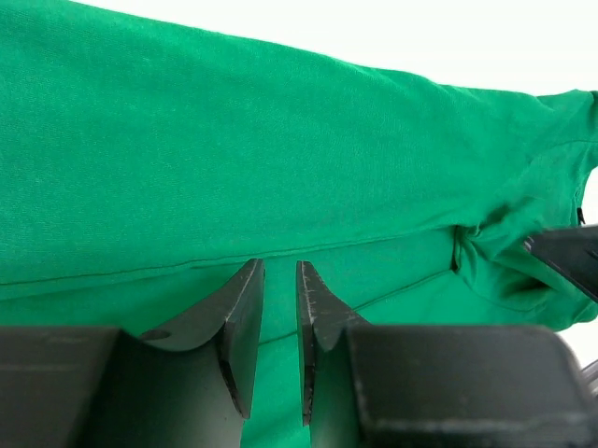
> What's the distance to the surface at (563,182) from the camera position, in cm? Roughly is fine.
34
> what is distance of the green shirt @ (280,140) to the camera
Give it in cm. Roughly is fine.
18
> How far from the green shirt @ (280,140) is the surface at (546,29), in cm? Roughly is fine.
28
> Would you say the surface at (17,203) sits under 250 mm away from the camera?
yes
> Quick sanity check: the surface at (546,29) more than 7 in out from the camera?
yes
